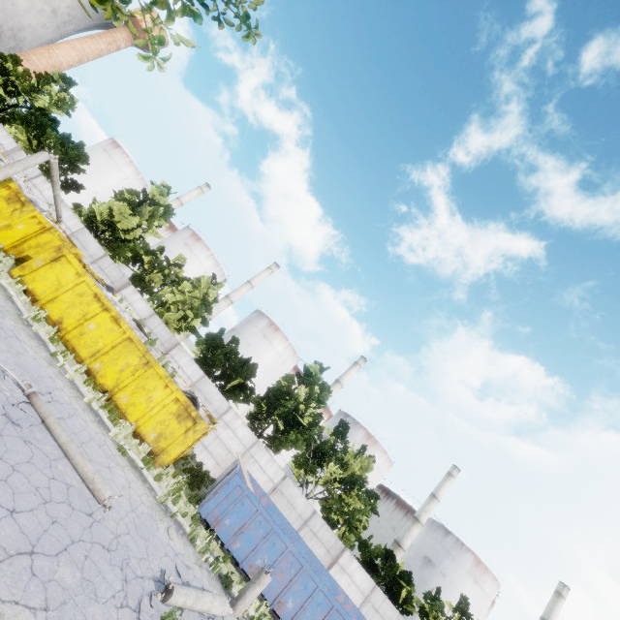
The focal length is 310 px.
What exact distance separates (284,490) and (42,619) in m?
17.1

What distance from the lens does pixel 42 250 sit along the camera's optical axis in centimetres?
1769

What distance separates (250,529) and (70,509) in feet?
28.0

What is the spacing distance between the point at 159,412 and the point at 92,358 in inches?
153

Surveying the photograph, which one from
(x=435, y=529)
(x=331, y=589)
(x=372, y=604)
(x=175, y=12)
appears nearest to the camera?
(x=175, y=12)

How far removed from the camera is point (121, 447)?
11.4 m

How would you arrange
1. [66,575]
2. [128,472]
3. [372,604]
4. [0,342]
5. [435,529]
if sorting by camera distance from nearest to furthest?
[66,575] < [0,342] < [128,472] < [372,604] < [435,529]

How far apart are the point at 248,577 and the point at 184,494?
4.36 meters

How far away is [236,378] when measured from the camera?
1047 inches

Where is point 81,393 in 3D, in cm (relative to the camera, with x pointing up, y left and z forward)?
(-328, 893, 1214)

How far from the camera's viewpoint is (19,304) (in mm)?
12789

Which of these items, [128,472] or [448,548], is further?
[448,548]

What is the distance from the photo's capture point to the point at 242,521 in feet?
44.2

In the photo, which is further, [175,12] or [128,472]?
[128,472]

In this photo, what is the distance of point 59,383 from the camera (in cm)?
1112

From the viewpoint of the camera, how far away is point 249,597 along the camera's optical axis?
10.4 meters

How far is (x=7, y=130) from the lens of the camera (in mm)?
26797

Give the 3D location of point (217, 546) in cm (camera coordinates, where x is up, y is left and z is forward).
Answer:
(-938, 366, 1227)

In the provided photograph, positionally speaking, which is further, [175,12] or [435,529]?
[435,529]

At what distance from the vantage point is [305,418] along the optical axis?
24000mm

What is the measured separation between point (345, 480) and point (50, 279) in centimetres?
2102

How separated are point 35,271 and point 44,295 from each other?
136 centimetres

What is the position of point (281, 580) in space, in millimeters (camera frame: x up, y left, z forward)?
(-11409, 1204, 13062)
